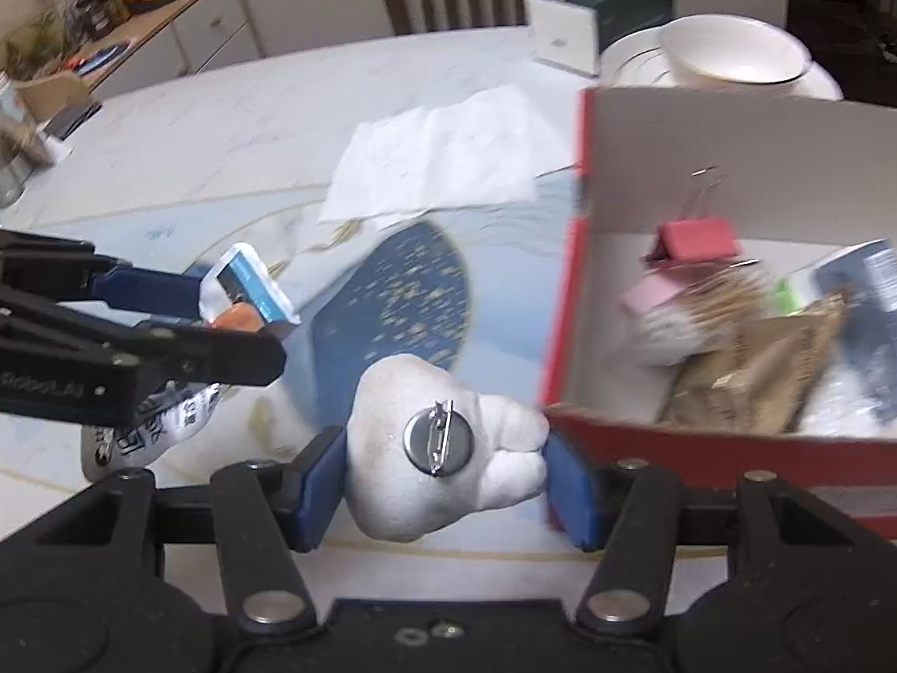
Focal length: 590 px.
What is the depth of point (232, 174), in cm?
53.0
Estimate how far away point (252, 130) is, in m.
0.585
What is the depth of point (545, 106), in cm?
50.8
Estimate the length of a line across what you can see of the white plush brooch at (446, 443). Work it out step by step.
Physical size ≈ 3.8 cm
Endpoints: (440, 528), (451, 375)
Size in pixels = √((451 − 440)² + (528 − 375)²) = 153 px
